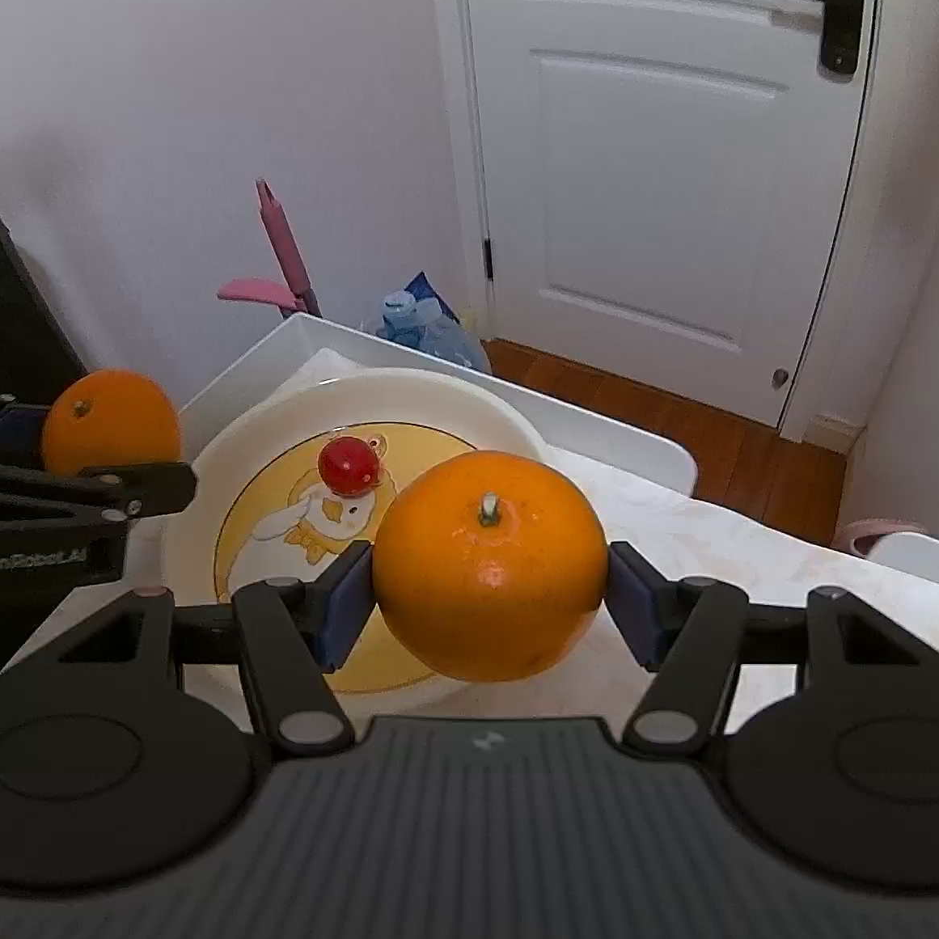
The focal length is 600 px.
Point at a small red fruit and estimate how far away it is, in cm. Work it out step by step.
Pixel: (349, 465)
Opposite edges: (318, 466), (379, 466)
Size in the image = 379 − 318 = 61 px
Actual size ≈ 3.2 cm
Distance = focal length × actual size ÷ size in the image = 600 × 3.2 ÷ 61 = 31.5 cm
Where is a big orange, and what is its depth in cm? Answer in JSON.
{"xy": [488, 568], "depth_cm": 11.6}
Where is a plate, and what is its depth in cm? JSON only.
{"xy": [260, 517], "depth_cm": 30.7}
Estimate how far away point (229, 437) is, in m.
0.31
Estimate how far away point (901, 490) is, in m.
0.73
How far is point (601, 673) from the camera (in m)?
0.24
